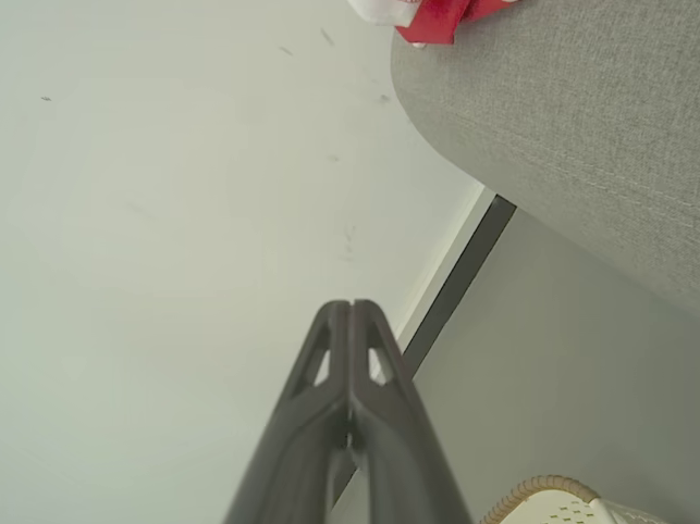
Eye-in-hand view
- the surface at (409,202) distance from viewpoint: 70.4 centimetres
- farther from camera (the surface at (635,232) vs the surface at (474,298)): the surface at (474,298)
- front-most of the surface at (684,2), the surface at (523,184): the surface at (684,2)
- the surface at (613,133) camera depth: 21.7 centimetres
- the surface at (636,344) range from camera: 52.9 centimetres
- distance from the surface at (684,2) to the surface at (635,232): 9.0 centimetres
